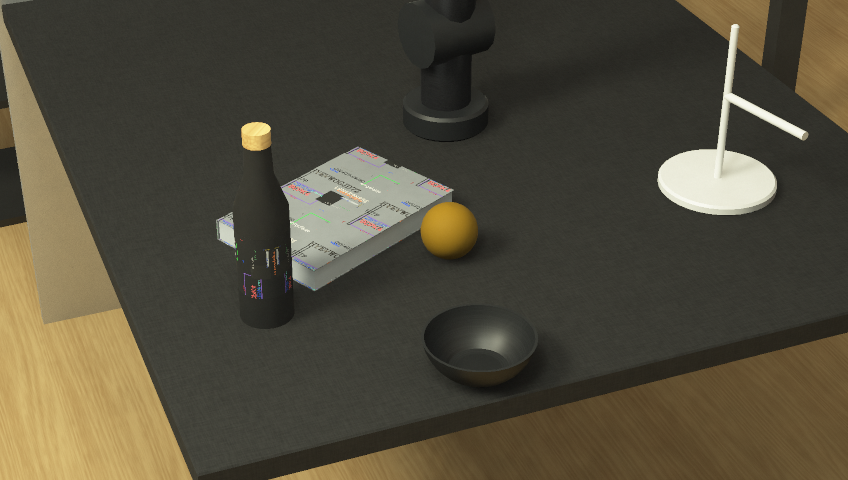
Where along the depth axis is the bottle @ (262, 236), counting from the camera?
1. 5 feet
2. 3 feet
1.
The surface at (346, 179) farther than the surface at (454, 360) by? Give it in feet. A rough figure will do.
1 foot.
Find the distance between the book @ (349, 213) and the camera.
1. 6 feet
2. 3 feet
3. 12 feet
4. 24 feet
1.
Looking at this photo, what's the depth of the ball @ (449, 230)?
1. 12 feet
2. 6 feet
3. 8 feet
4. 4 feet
2.
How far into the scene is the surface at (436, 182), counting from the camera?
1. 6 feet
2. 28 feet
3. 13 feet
1.
